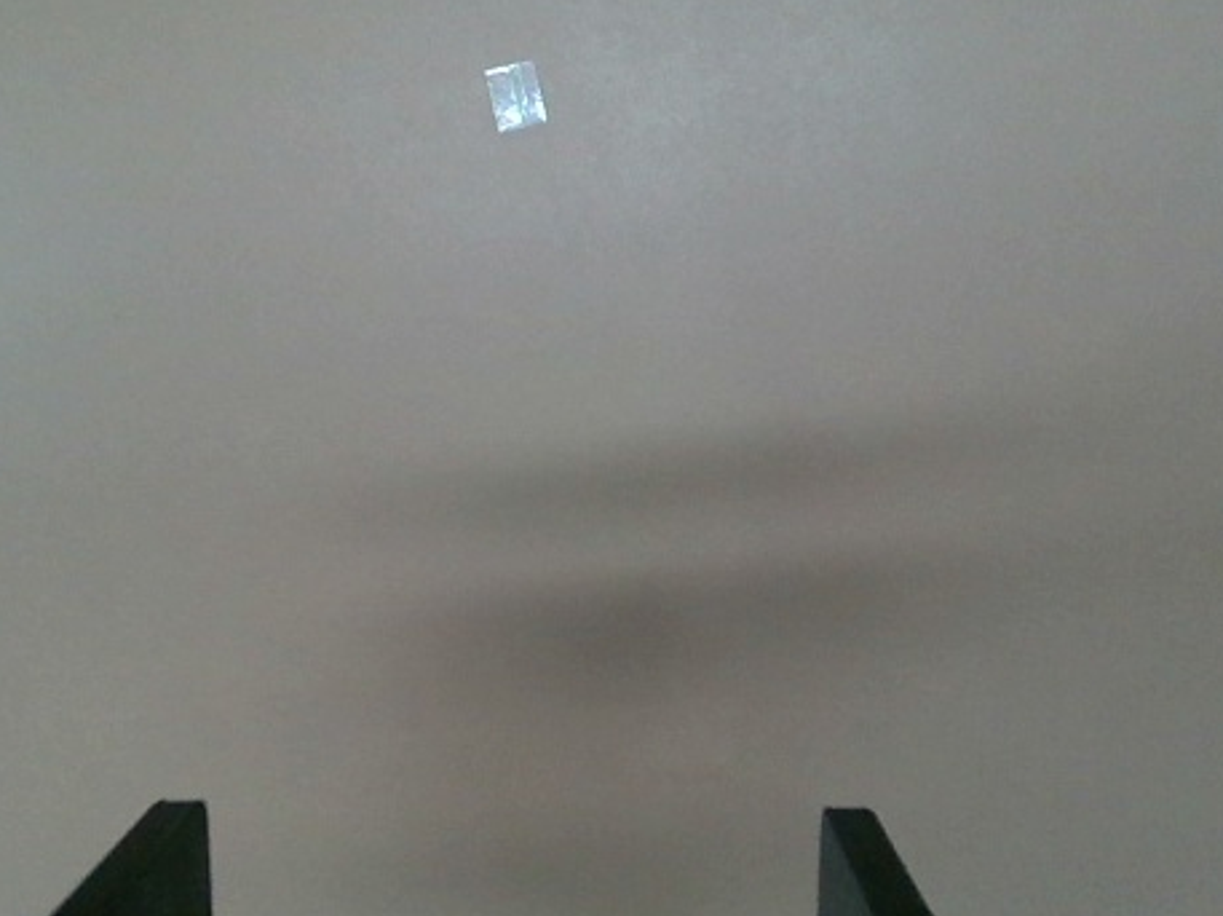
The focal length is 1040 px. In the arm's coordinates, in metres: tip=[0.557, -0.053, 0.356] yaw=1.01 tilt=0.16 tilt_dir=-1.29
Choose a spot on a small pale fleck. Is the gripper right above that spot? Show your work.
Small pale fleck: pixel (515, 100)
Spot straight below the gripper: (637, 410)
Gap right in the picture: about -0.056 m
Gap up in the picture: about 0.151 m
Picture right, in the arm's axes = (cos(yaw), sin(yaw)) = (cos(1.01), sin(1.01)) = (0.532, 0.847)
Picture up, in the arm's axes = (-sin(yaw), cos(yaw)) = (-0.847, 0.532)
Move = gap right * picture right + gap up * picture up = -0.056 * (0.532, 0.847) + 0.151 * (-0.847, 0.532) = (-0.158, 0.033) m
Goal = tip + move = (0.557, -0.053) + (-0.158, 0.033) = (0.399, -0.020) m
Distance to move = sqrt((-0.158)^2 + 0.033^2) = 0.161 m
Lined up (within 0.02 m)? 0.161 >= 0.02, so no
